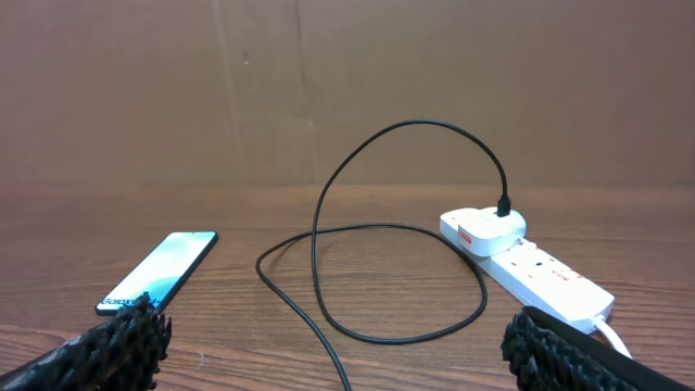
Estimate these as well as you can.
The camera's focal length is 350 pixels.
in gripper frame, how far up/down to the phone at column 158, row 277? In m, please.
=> Down: 0.192 m.
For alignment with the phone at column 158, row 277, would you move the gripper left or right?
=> Left.
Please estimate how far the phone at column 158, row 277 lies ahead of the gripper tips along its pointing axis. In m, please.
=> 0.264 m.
